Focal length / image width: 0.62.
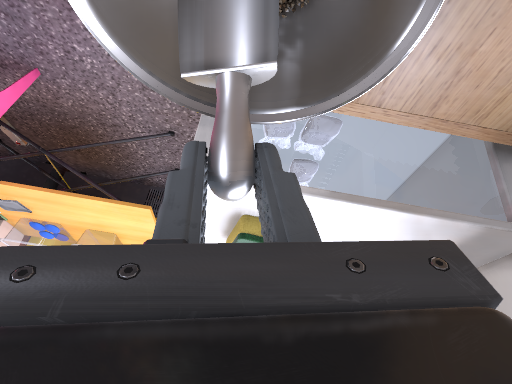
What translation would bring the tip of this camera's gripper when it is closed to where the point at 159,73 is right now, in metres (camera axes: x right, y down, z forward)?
(-0.052, -0.064, 0.056)

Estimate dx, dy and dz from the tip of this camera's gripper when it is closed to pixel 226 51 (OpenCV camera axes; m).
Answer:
(-0.003, -0.057, 0.007)

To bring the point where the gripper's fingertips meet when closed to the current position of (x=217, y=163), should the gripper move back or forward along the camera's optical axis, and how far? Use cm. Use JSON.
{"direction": "back", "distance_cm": 2.0}

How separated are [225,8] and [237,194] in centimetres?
10.2

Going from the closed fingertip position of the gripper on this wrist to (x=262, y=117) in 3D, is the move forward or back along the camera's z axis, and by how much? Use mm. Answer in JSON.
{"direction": "forward", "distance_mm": 70}

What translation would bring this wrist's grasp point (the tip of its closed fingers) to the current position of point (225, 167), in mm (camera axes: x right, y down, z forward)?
(0, 6, -22)

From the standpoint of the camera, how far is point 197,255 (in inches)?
2.91

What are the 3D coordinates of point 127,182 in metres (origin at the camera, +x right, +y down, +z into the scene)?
(-0.820, -0.061, 2.068)

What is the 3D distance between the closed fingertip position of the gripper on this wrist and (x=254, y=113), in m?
0.081

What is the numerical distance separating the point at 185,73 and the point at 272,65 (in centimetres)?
4.2

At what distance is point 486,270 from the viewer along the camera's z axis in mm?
422

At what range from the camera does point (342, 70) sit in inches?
8.34

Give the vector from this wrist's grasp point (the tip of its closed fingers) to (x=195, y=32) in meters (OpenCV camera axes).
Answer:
(-0.018, -0.065, 0.003)

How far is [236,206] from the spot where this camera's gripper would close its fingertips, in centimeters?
21.2

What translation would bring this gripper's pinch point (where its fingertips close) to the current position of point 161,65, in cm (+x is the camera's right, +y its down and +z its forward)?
(-5.1, -7.0, 5.8)

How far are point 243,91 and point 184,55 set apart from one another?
3.6cm

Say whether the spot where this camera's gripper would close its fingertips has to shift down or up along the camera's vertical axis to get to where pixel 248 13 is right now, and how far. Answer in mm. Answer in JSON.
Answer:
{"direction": "up", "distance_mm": 76}

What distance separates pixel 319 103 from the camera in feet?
0.710

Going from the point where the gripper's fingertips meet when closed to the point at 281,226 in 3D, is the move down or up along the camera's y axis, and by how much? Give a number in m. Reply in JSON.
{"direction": "down", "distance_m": 0.028}

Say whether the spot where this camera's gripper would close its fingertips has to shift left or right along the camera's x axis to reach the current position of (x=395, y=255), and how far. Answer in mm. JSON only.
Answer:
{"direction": "right", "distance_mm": 47}
